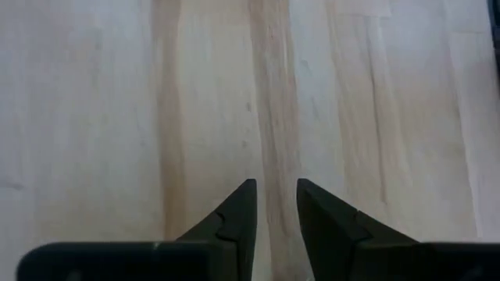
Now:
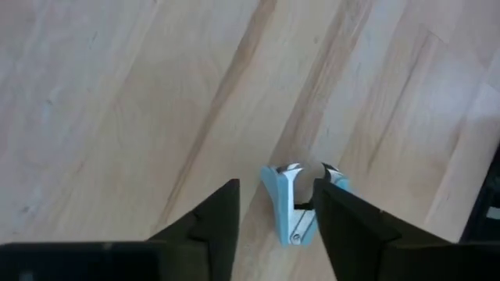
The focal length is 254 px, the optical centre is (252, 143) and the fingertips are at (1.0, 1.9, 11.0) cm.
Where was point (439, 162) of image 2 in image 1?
[452, 143]
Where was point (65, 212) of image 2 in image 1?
out of view
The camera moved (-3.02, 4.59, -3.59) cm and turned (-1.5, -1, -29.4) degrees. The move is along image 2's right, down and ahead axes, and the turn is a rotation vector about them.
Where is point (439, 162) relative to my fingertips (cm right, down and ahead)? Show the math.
Same point in image 1: (452, 143)
Lens distortion: small
Without the rotation = (452, 143) rotated by (1.5, 1, 29.4) degrees = (434, 237)
Shift in y = 237 - 162 = 75 px
Pixels from centre = 237 - 143 = 94 px
Depth = (focal length · move down - pixels from centre · move ahead) / shift = (254 · 4.59 - 94 · (-3.59)) / 75 = (1165.86 - (-337.46)) / 75 = 1503.32 / 75 = 20.0 cm
Right of the camera ≈ 14.9 cm
Down from the camera ≈ 1.6 cm
Offset = (right, down, depth) - fingertips = (14.9, 1.6, 20.0) - (1.0, 1.9, 11.0) = (13.9, -0.3, 9.0) cm
Would closing now pinch that exact spot? no
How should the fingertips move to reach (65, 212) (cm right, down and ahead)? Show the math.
Same point in image 1: out of view, so can't triangulate
Estimated depth ≈ 12.9 cm
Right of the camera = (x - centre x) · depth / focal length = (65 - 252) · 12.9 / 254 = -9.5 cm
Down from the camera = (y - centre y) · depth / focal length = (212 - 143) · 12.9 / 254 = 3.5 cm
Offset = (right, down, depth) - fingertips = (-9.5, 3.5, 12.9) - (1.0, 1.9, 11.0) = (-10.5, 1.6, 1.9) cm
Would closing now pinch that exact spot? no
